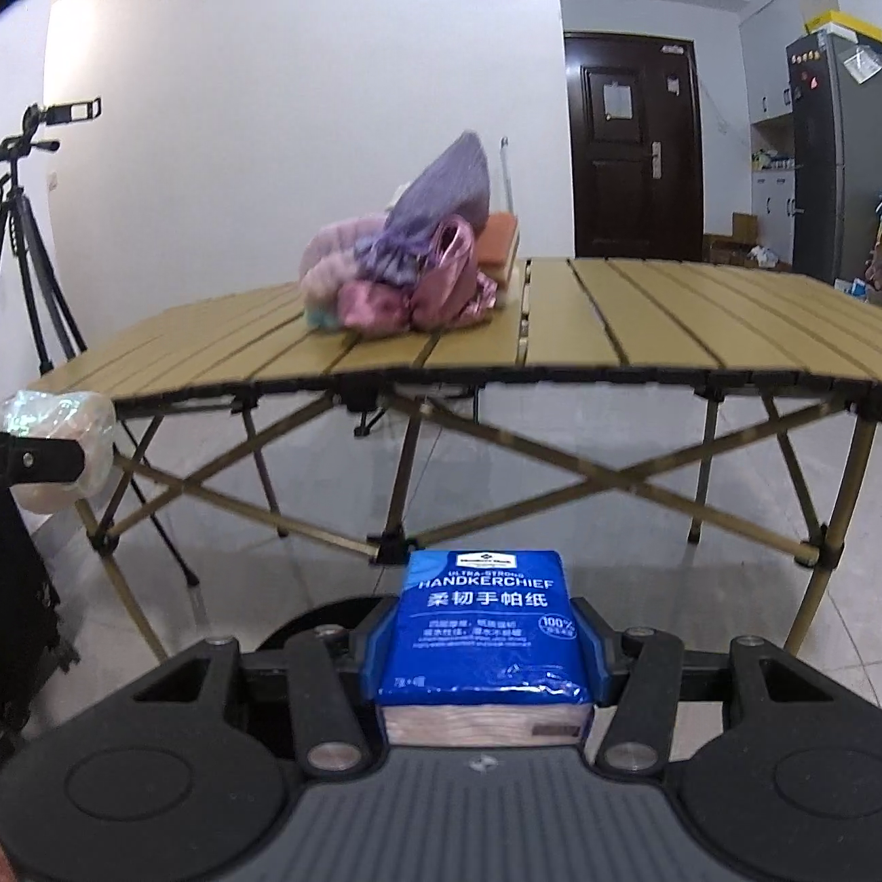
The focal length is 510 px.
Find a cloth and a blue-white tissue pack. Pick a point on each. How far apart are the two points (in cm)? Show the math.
Cloth: at (455, 185), depth ≈ 30.6 cm
Blue-white tissue pack: at (485, 650), depth ≈ 10.5 cm
Offset in the image plane ≈ 24.8 cm
Depth offset = 30.6 - 10.5 = 20.1 cm
Distance = √(offset in the image plane² + depth offset²) = √(24.8² + 20.1²) = 31.9 cm
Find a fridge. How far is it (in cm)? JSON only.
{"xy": [840, 163], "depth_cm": 167.1}
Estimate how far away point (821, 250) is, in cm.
207.3
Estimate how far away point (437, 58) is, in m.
1.35
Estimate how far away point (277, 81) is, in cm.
139.6
